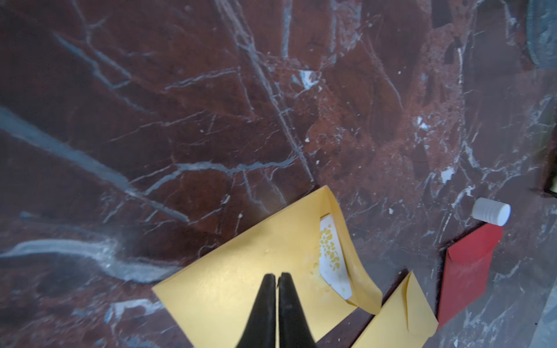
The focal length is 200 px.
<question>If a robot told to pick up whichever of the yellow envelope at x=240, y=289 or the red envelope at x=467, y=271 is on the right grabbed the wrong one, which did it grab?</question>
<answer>the yellow envelope</answer>
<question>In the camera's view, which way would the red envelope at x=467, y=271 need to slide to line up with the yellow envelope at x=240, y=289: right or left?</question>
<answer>left</answer>
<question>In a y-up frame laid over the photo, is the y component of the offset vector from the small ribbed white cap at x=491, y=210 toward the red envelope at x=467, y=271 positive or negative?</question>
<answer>negative</answer>
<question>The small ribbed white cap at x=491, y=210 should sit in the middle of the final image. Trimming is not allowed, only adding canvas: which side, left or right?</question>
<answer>right</answer>
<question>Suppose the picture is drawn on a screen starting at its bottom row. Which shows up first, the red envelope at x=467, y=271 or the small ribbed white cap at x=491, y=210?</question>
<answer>the red envelope</answer>
